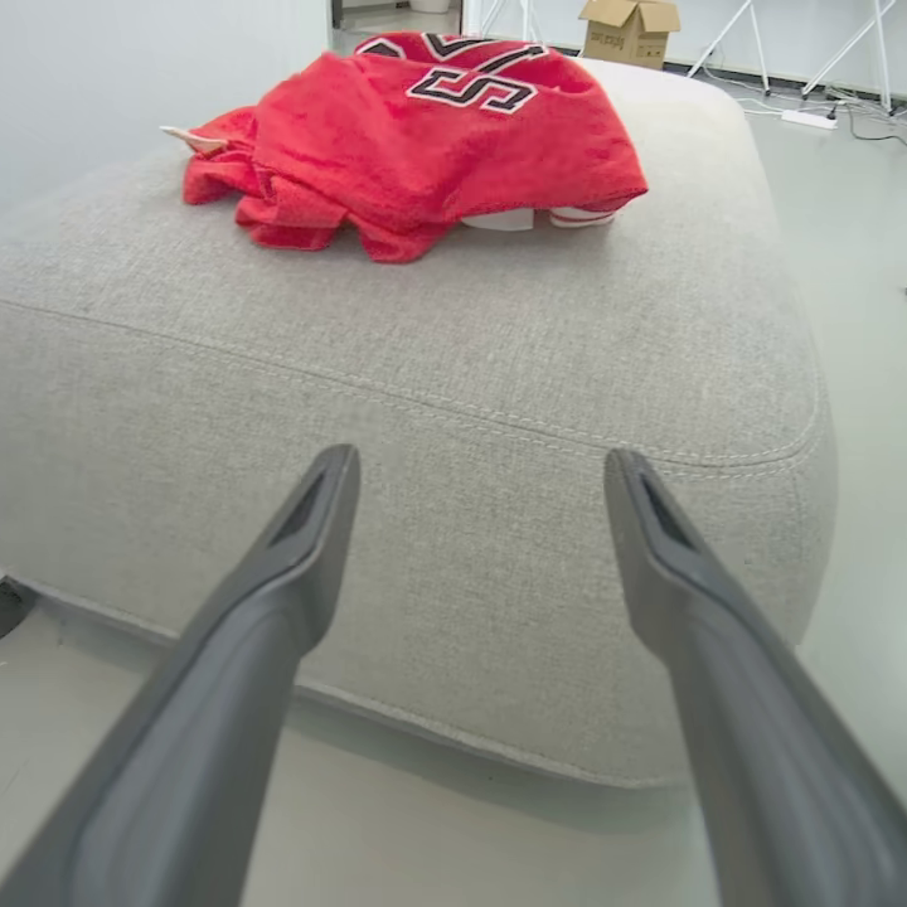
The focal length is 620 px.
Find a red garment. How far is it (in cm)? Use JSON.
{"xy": [431, 130], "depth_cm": 31.4}
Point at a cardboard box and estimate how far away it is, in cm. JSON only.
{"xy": [610, 39], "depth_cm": 262.5}
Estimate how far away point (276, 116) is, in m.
0.324
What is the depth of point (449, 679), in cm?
33.2
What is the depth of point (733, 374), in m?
0.290
